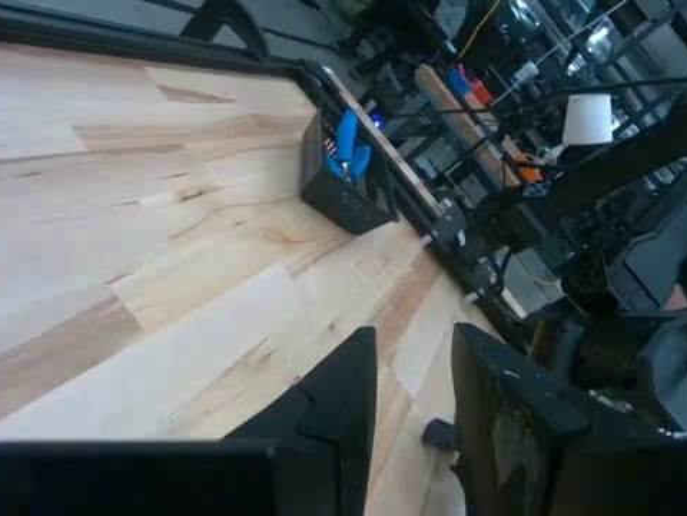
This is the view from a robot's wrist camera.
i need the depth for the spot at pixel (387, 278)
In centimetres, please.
Roughly 53.5 centimetres from the viewpoint.
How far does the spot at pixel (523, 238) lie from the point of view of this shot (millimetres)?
616 millimetres.
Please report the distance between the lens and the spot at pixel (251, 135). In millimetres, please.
The depth is 506 millimetres.
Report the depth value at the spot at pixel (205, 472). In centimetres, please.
It's 3.6 centimetres away.
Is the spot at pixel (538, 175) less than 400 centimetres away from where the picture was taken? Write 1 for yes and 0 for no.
1
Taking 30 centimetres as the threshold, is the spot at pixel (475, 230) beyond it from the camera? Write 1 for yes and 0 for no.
1
